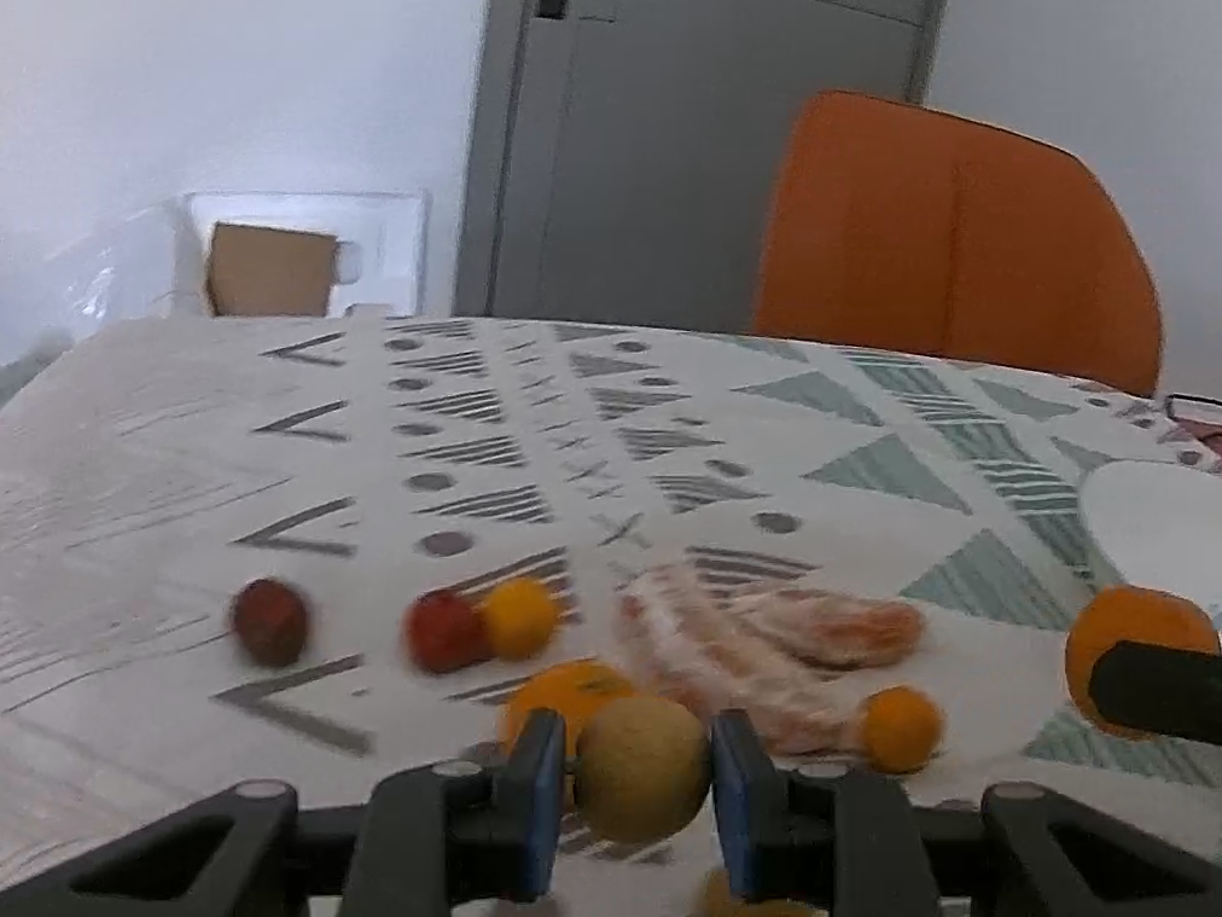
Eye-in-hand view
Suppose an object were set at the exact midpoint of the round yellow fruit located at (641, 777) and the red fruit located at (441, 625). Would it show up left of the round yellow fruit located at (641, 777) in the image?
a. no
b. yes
b
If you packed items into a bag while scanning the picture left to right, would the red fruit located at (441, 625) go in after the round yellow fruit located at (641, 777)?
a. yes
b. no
b
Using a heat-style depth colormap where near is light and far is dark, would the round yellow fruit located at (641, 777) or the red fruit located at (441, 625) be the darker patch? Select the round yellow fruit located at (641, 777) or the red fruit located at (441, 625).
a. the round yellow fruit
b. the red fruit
b
